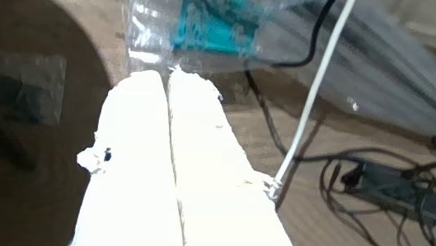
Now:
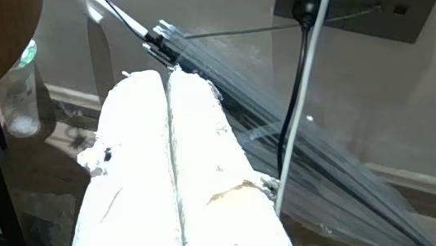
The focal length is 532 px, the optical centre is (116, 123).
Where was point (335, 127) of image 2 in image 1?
out of view
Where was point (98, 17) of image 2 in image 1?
out of view
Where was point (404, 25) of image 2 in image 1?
out of view
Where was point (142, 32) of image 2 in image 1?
out of view
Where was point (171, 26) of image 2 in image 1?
out of view
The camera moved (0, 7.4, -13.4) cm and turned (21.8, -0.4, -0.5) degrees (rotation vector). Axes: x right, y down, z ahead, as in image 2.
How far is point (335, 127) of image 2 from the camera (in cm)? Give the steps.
In image 1: out of view, so can't triangulate
Depth ≈ 77.7 cm
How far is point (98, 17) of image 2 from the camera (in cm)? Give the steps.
In image 1: out of view, so can't triangulate
Depth ≈ 77.7 cm
